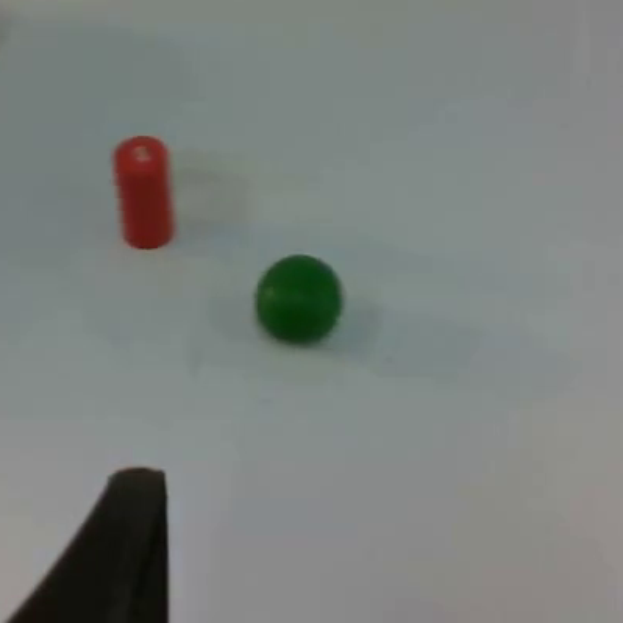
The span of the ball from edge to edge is 4.3 cm.
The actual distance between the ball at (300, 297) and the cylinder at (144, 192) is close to 9.9 cm.
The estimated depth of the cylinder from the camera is 49.0 cm.
